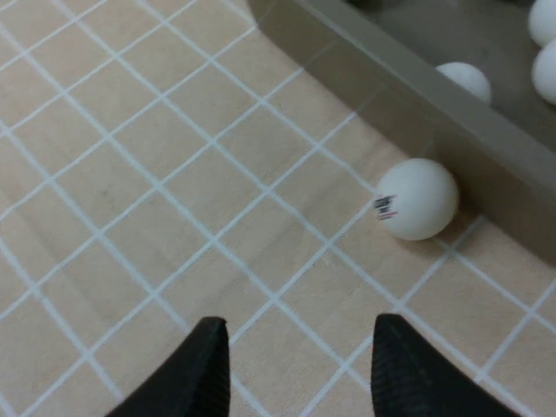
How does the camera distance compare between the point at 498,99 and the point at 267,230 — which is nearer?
the point at 267,230

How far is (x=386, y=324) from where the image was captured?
0.351ft

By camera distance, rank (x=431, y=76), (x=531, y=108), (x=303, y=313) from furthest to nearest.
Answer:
1. (x=531, y=108)
2. (x=303, y=313)
3. (x=431, y=76)

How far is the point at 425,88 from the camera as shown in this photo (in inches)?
8.11

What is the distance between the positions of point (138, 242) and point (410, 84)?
16.1 centimetres

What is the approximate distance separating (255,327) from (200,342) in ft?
0.52

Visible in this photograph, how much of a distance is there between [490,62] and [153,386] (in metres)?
0.31

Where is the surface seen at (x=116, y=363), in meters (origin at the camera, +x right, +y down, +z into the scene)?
(-0.077, 0.074, 0.252)

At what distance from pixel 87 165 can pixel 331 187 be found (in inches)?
5.54

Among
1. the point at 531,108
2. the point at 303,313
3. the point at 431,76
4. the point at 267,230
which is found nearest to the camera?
the point at 431,76

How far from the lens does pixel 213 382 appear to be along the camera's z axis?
0.10 metres

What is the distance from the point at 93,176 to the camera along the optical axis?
0.30 m

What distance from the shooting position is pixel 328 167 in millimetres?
298

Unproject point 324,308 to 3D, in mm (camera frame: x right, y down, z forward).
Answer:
(23, 50, 260)

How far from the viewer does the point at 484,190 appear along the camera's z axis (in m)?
0.25

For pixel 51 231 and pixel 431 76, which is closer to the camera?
pixel 431 76

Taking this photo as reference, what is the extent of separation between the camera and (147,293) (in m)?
0.27

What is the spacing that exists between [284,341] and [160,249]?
8.3cm

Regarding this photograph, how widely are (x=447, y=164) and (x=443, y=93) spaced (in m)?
0.06

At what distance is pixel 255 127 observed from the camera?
1.029ft

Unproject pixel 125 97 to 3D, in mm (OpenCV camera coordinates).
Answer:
(-94, -69, 328)

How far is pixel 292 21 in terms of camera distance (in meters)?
0.29

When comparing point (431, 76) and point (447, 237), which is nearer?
point (431, 76)
